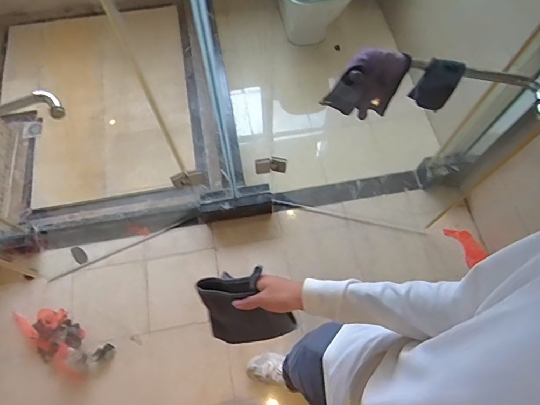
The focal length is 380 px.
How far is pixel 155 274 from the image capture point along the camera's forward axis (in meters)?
1.438

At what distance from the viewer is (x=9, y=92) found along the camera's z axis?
1732 millimetres

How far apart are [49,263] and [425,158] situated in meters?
1.521

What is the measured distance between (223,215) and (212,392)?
65.3 cm

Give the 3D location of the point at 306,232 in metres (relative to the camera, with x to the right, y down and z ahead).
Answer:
(0.147, 0.122, 1.530)

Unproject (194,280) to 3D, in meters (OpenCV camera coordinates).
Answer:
(-0.281, 0.291, 1.407)

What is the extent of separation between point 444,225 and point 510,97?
1.825ft

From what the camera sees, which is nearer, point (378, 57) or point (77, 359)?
point (378, 57)

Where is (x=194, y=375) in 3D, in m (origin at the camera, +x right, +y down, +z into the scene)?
(-0.271, 0.620, 1.354)

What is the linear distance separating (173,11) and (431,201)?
143.5 cm

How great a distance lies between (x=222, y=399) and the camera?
1.326m

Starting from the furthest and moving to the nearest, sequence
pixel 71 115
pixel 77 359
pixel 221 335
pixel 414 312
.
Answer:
pixel 71 115
pixel 77 359
pixel 221 335
pixel 414 312

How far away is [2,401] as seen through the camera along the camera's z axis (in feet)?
4.166

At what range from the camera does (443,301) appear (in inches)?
17.94

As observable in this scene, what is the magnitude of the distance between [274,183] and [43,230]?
3.090ft

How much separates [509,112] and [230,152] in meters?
1.011

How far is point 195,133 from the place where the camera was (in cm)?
167.5

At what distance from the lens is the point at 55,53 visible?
182.5cm

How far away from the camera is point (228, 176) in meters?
1.476

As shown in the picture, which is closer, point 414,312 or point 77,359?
point 414,312

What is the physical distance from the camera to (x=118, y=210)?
4.998 feet

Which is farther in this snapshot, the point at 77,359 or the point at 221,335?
the point at 77,359

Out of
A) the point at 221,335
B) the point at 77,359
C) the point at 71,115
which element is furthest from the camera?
the point at 71,115
